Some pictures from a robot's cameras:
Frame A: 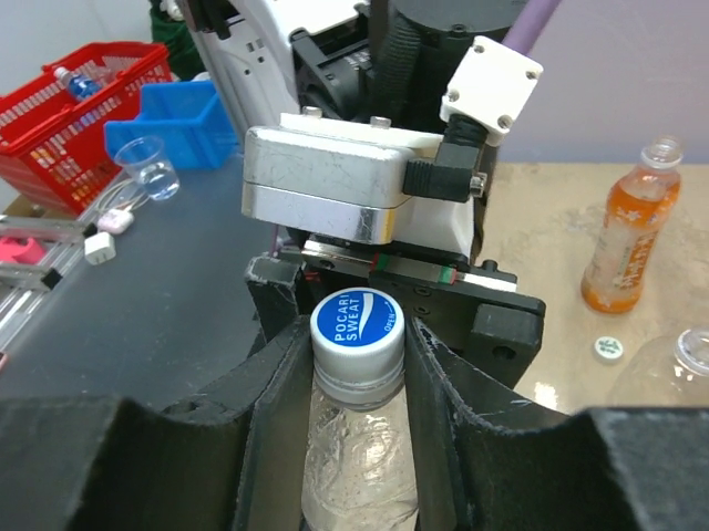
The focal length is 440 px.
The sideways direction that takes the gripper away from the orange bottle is left.
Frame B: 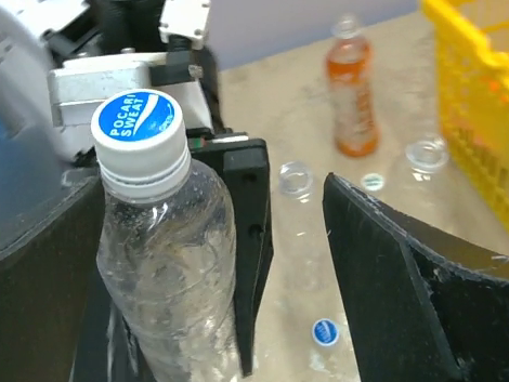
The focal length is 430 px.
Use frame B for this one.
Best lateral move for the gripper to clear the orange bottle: left.
